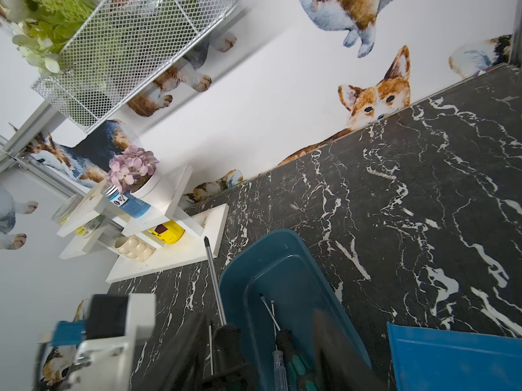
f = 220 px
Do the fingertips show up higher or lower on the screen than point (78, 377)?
higher

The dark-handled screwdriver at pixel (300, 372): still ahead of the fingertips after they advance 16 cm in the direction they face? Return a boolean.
false

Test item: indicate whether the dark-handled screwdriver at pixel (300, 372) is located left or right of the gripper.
right

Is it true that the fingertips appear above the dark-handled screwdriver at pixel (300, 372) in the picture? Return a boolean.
true

